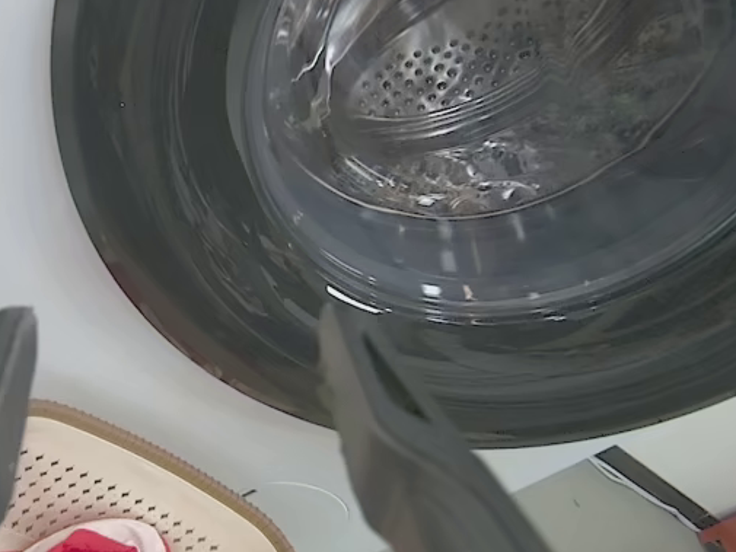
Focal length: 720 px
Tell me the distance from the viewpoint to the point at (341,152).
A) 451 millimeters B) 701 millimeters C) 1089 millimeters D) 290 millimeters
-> A
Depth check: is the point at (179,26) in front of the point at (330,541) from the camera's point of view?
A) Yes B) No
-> A
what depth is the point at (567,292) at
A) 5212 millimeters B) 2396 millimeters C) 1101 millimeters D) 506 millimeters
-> D
